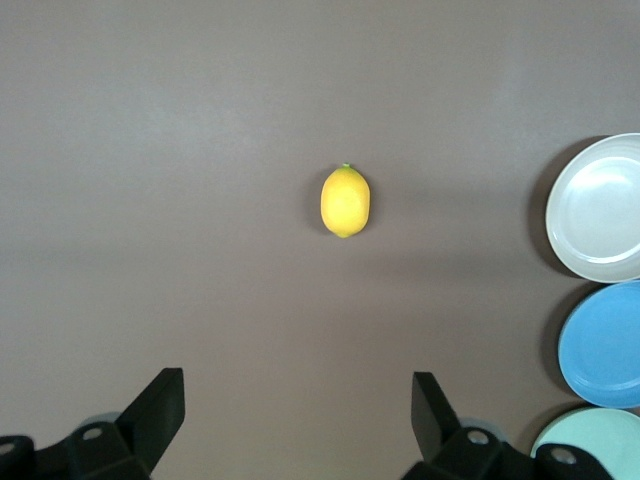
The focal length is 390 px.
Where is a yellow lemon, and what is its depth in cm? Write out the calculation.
Location: (345, 201)
Edges: (345, 163), (345, 237)
Apparent size = 237 - 163 = 74 px
Physical size ~ 9.4 cm
Distance from the camera = focal length * physical size / apparent size = 390 * 9.4 / 74 = 49.5 cm
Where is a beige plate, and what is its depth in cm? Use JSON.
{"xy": [598, 206], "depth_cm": 52.2}
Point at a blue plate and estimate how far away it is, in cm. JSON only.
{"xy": [605, 345], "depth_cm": 56.6}
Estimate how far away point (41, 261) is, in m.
0.55
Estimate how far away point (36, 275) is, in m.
0.55
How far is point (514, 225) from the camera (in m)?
0.54
